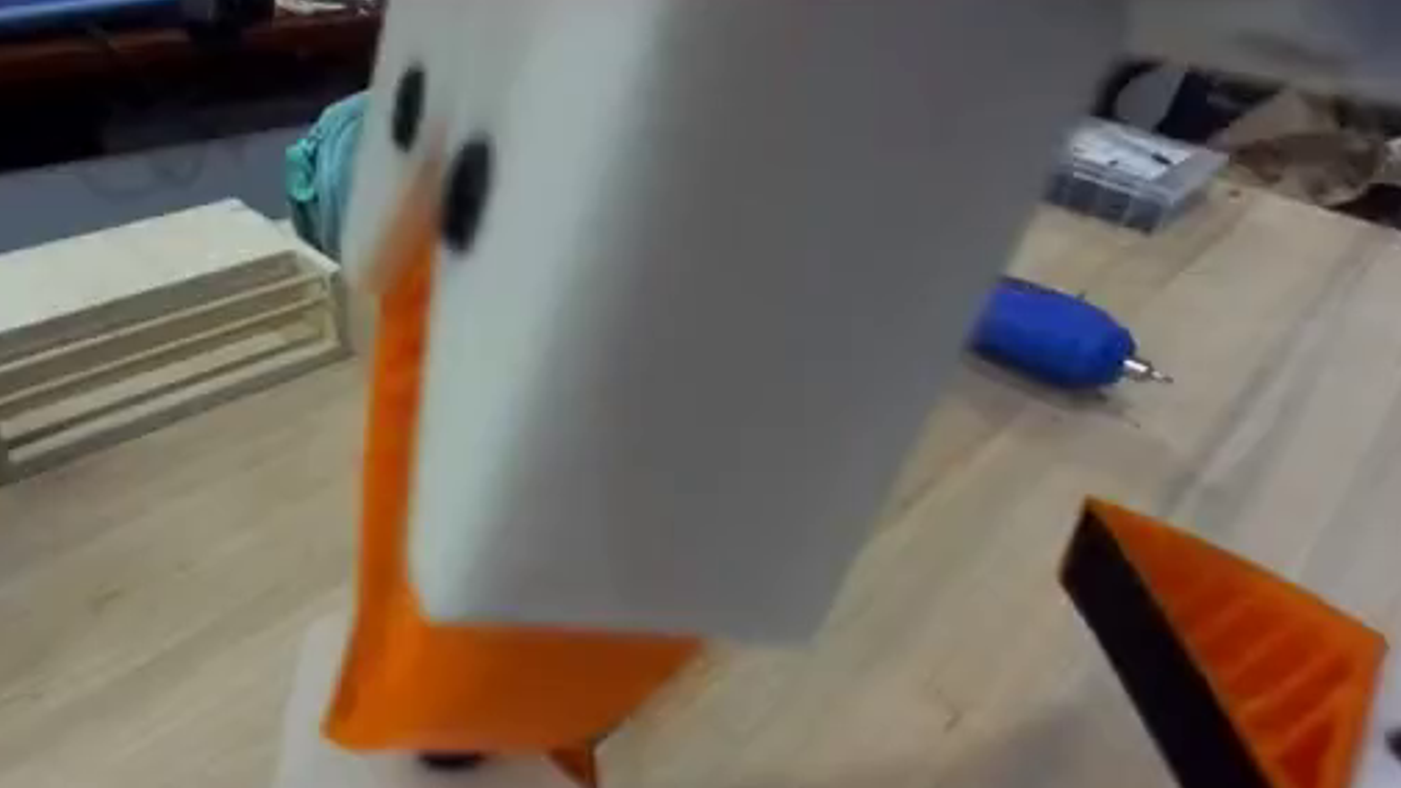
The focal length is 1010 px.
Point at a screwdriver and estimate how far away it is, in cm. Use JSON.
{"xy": [1047, 334], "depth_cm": 54.6}
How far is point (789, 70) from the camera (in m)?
0.069
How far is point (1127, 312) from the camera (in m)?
0.648
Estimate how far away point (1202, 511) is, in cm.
48.5
